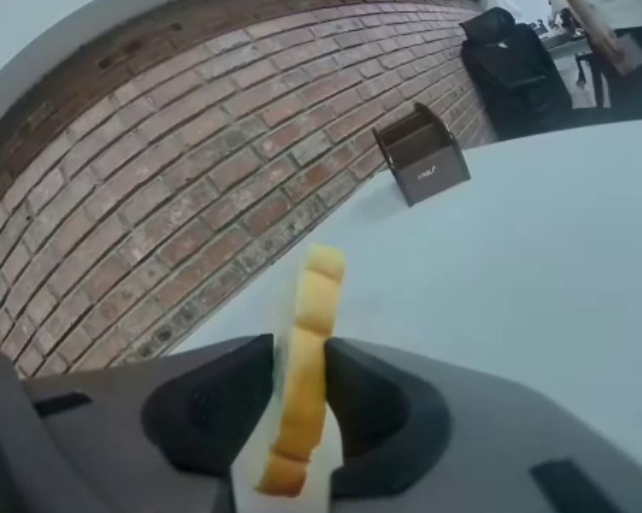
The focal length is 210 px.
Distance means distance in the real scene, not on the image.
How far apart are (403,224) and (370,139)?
37.3 cm

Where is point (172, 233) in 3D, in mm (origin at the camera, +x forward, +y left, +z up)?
(365, 292, 41)

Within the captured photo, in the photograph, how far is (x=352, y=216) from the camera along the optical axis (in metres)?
0.424

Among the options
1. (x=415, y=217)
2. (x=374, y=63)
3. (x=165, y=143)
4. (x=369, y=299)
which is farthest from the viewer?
(x=374, y=63)

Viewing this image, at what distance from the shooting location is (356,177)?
1.745 feet

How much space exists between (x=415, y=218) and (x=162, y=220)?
1.465ft

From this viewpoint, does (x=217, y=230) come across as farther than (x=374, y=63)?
No

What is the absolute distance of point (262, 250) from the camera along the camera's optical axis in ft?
1.487

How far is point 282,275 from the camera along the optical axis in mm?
399

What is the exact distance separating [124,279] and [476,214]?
1.916 feet

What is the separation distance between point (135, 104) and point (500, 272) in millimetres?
625

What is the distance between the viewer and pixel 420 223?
0.877 ft

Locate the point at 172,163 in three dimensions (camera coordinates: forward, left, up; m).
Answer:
(0.342, 0.293, 0.178)

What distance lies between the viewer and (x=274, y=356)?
11.0 cm

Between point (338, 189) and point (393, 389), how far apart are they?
1.623 feet

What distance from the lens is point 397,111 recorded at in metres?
0.568

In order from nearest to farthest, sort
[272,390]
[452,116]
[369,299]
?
1. [272,390]
2. [369,299]
3. [452,116]

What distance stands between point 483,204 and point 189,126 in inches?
20.36

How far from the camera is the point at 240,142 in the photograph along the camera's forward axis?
1.292ft

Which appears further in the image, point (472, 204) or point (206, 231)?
point (206, 231)

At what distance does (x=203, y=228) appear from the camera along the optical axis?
0.391 metres

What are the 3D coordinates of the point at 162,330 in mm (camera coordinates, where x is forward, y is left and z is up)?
(377, 329, -164)

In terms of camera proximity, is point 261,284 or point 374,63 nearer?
point 261,284
